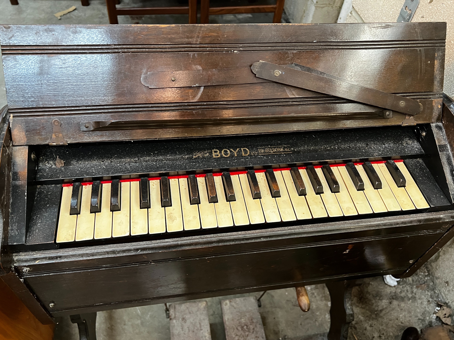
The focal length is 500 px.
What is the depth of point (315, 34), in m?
0.734
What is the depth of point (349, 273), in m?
0.838
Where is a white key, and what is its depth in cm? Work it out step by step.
Position in the image: (85, 216)
Endpoints: (84, 240), (87, 185)
Size in the image = √((87 − 84)² + (240 − 185)²) = 55 px
Actual size ≈ 7.4 cm
Distance = focal length × actual size ÷ size in the image = 500 × 7.4 ÷ 55 = 67.3 cm
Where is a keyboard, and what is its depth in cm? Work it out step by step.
Position in the image: (236, 200)
Endpoints: (59, 216), (429, 178)
Size in the image = √((429 − 59)² + (216 − 178)²) = 372 px
Actual size ≈ 53.1 cm
Distance = focal length × actual size ÷ size in the image = 500 × 53.1 ÷ 372 = 71.4 cm
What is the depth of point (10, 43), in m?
0.663
